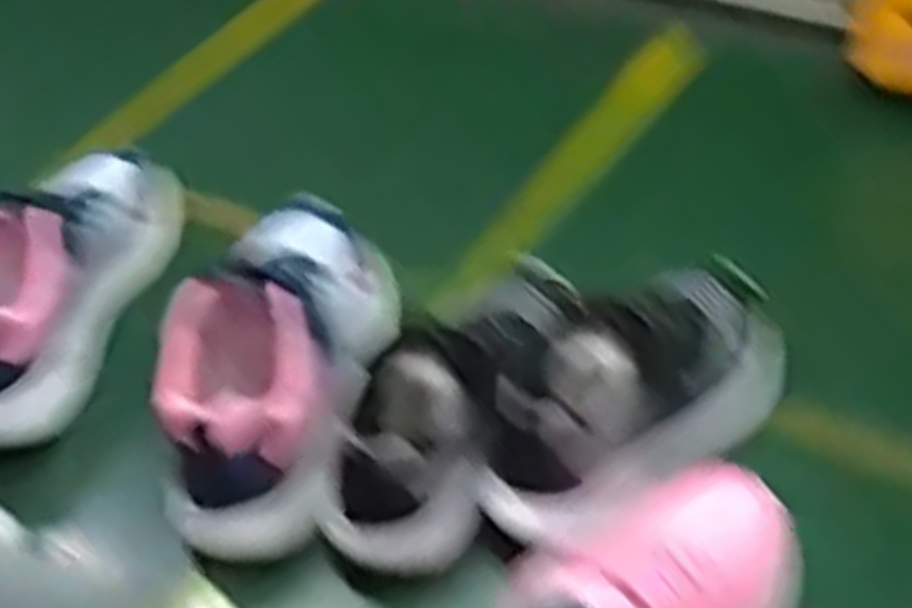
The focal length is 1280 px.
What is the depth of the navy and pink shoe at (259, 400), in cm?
76.2
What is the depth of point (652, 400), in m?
0.67
